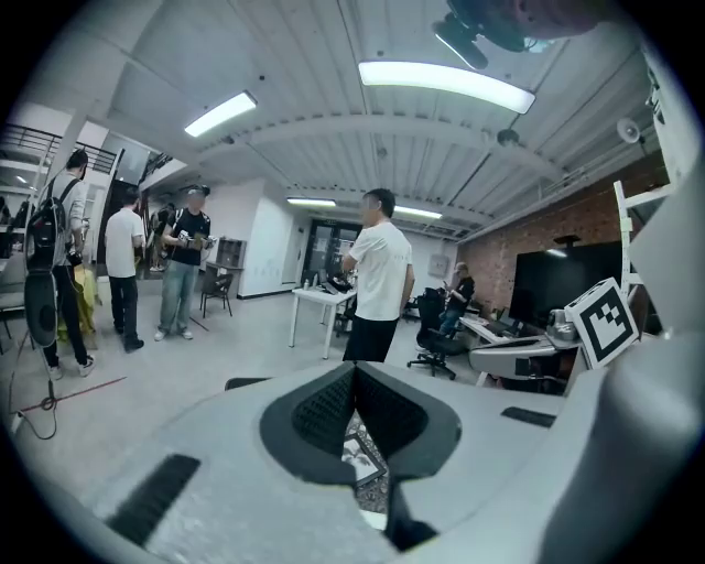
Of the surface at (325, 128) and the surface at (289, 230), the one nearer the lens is the surface at (325, 128).
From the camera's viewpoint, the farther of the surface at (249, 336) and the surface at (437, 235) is the surface at (437, 235).
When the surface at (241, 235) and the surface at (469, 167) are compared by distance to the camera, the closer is the surface at (469, 167).
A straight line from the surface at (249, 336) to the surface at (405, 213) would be 4.15 m long.
